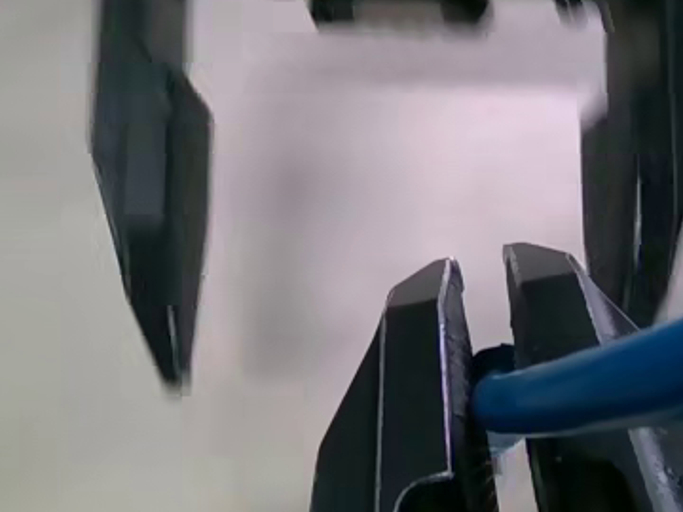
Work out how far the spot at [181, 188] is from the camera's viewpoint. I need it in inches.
Maybe 5.1 in.
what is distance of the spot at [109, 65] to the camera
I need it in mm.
Its depth is about 126 mm.
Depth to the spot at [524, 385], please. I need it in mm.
About 64 mm from the camera.
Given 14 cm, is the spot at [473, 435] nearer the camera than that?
Yes.
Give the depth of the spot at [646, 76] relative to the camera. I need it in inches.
About 4.9 in.
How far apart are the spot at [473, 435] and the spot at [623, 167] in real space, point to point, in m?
approx 0.071 m
